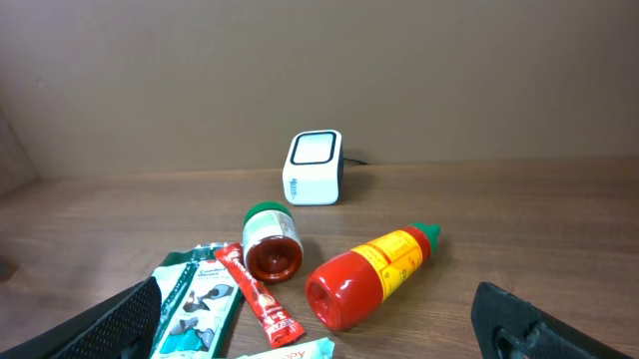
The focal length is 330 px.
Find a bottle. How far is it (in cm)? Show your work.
Position in the image: (351, 283)
Edge pixels: (360, 245), (392, 292)
Span in the image = √((392 - 360)² + (292 - 245)²) = 57 px
Actual span ≈ 5.1 cm
Depth = focal length · actual span / span in the image = 330 · 5.1 / 57 = 29.5 cm
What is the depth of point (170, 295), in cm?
35.5
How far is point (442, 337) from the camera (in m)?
0.278
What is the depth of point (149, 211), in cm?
59.2
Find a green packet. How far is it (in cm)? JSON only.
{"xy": [196, 283], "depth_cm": 36.7}
